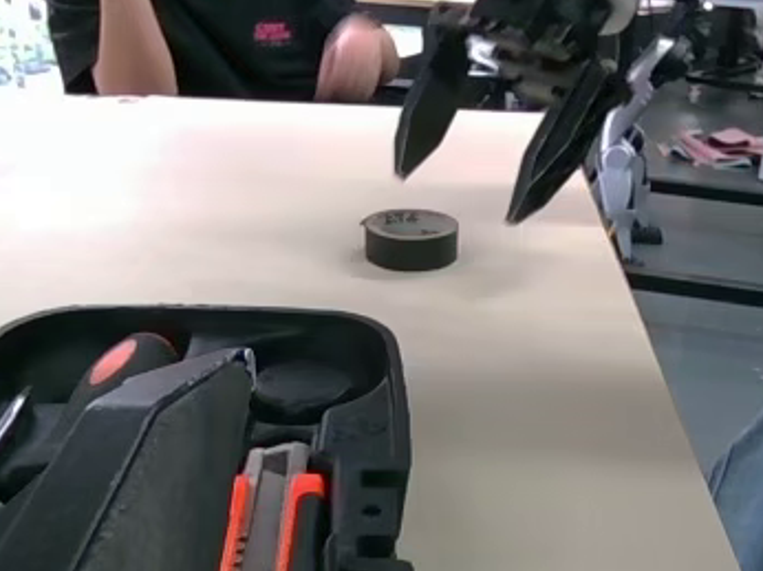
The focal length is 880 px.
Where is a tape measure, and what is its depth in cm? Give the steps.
Pixel: (409, 243)
Edge pixels: (367, 241), (457, 241)
Size in pixels = 457 − 367 = 90 px
Actual size ≈ 4.5 cm
Depth = focal length × actual size / size in pixels = 880 × 4.5 / 90 = 44.0 cm
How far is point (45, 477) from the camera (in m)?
0.068
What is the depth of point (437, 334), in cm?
36.7
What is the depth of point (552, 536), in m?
0.257
